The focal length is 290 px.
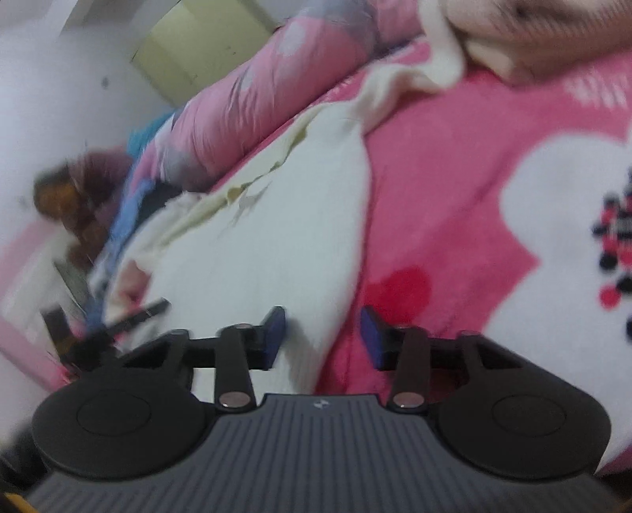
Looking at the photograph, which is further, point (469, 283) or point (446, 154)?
point (446, 154)

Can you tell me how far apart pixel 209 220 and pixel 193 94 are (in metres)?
2.10

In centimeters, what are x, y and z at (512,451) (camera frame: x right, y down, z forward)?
(3.5, 3.7, 3.6)

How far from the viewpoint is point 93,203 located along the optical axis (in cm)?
88.0

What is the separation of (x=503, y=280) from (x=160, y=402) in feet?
0.45

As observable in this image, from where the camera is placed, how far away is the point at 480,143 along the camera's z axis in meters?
0.20

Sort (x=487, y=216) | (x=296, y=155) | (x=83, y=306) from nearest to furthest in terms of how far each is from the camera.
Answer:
(x=487, y=216) → (x=296, y=155) → (x=83, y=306)

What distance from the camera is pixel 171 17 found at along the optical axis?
1.54m

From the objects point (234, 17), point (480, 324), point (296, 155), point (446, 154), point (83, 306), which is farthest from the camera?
point (234, 17)

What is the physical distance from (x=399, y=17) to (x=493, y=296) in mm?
765

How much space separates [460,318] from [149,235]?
631mm

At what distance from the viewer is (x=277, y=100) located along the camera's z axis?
643mm

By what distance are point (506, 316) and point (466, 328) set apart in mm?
19

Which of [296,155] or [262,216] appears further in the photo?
[296,155]

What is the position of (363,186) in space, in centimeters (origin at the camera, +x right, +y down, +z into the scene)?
(3.5, -5.2, 24.6)

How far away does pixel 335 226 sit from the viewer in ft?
0.73

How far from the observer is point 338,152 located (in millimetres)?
327

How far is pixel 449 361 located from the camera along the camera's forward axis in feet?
0.27

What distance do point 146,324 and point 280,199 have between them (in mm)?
283

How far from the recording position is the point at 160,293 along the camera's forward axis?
1.403ft

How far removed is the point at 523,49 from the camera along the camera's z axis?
170 mm

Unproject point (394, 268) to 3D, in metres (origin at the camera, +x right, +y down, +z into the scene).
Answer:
(0.042, 0.012, 0.170)
